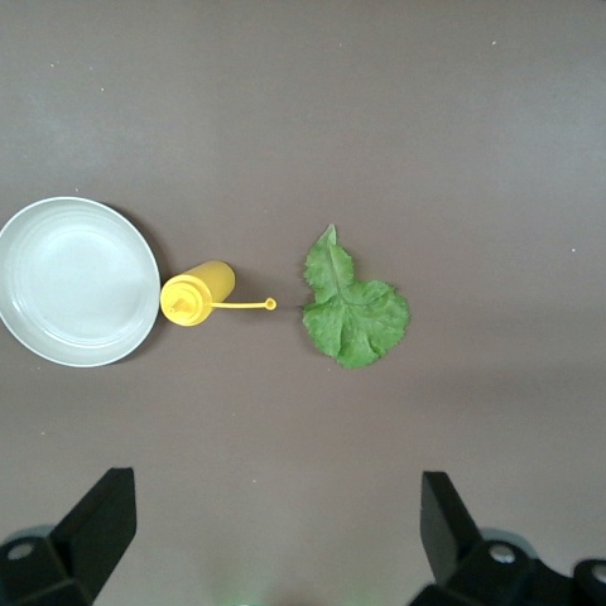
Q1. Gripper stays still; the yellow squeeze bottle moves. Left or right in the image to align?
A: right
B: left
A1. A

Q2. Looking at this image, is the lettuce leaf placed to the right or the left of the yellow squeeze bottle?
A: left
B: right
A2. B

